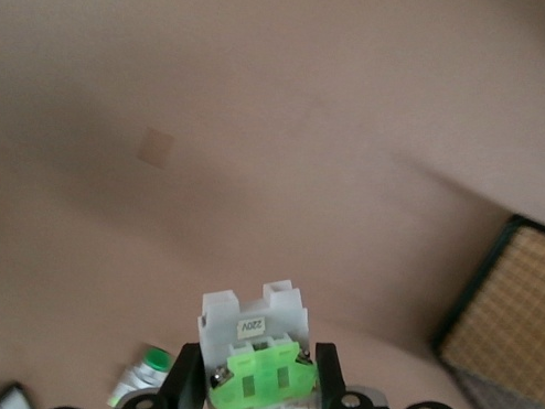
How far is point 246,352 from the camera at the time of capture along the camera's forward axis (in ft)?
0.46

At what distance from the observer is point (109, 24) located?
34.2cm

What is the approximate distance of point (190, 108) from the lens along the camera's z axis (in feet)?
1.18

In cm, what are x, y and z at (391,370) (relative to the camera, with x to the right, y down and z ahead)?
(12.1, 16.9, 42.8)

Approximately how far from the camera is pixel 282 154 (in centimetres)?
37.3

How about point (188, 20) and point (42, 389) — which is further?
point (42, 389)

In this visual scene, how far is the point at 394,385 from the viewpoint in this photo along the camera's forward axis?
0.43 metres

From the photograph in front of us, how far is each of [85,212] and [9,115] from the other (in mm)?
98

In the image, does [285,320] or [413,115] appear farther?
[413,115]

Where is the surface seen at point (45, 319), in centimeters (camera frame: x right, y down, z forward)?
(-20.8, 10.5, 39.7)

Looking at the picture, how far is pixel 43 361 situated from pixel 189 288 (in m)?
0.16

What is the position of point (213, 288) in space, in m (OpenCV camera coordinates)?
(-0.054, 0.078, 0.398)

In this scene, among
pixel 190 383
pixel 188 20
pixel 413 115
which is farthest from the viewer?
pixel 413 115

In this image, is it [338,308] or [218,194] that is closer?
[218,194]

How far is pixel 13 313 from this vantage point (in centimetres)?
39.4

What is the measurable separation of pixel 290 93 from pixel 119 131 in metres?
0.15

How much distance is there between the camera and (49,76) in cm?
34.8

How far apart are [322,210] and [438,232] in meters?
0.11

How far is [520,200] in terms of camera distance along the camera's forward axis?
39.3cm

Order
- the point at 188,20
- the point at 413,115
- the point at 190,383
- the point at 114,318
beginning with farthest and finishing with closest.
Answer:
1. the point at 114,318
2. the point at 413,115
3. the point at 188,20
4. the point at 190,383

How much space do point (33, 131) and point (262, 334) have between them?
0.30 m

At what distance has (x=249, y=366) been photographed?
0.14m

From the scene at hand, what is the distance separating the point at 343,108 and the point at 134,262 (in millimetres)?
231
